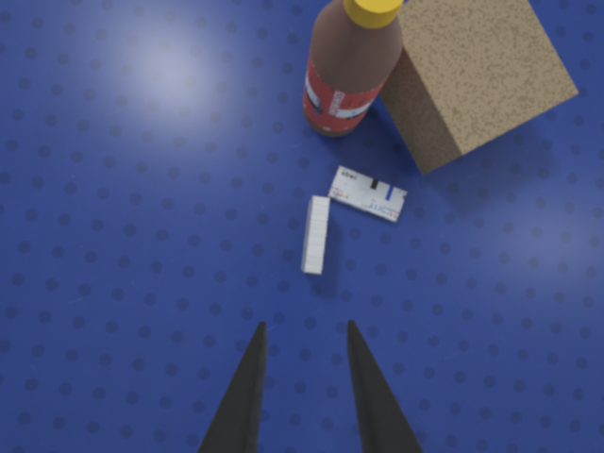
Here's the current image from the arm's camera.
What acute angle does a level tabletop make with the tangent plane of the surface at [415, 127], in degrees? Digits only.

90

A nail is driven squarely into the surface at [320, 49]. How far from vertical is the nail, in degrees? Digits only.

65

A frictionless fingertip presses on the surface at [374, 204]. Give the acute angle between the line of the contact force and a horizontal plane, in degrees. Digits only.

90

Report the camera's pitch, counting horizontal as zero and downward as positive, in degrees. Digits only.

85

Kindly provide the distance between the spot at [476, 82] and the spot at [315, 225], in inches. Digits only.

6.2

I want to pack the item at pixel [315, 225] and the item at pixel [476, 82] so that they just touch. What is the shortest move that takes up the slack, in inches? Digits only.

3.7

